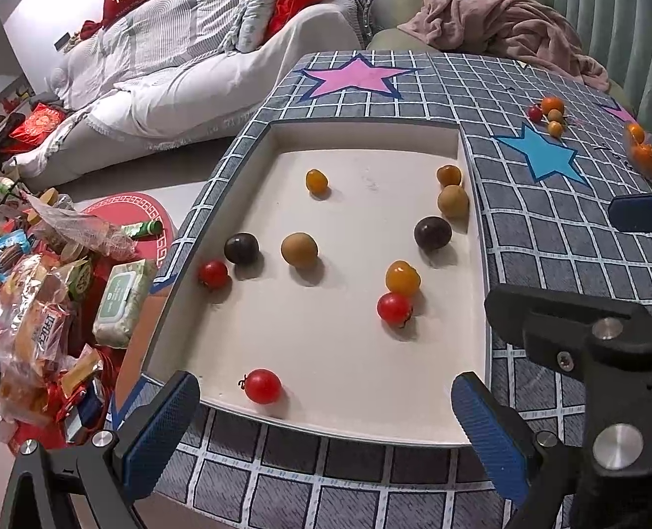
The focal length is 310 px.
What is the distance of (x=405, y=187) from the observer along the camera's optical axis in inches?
10.55

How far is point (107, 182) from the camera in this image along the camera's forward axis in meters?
1.507

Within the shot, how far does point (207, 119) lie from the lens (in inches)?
41.86

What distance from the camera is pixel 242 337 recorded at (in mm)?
206

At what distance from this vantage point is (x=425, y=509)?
12.5 centimetres

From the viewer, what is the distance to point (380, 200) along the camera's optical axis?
26.2 cm

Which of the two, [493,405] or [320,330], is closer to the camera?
[493,405]

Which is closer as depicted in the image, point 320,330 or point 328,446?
point 328,446

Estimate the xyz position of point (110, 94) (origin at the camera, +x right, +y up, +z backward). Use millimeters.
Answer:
(-1237, 1017, -1243)

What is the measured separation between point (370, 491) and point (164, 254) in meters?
0.558

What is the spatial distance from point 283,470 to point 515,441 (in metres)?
0.142

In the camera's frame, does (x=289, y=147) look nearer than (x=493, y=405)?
No

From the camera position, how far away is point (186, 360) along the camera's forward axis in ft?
0.660

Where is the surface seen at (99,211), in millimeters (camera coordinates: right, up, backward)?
(-655, 166, -706)

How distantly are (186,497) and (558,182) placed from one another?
436 mm

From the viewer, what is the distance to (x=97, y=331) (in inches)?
15.48

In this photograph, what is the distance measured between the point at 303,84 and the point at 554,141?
0.399 m

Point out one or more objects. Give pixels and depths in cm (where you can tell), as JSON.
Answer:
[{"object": "checked table", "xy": [571, 255], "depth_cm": 20.4}, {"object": "white tray", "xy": [352, 424], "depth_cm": 16.3}, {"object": "sofa", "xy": [203, 56]}]
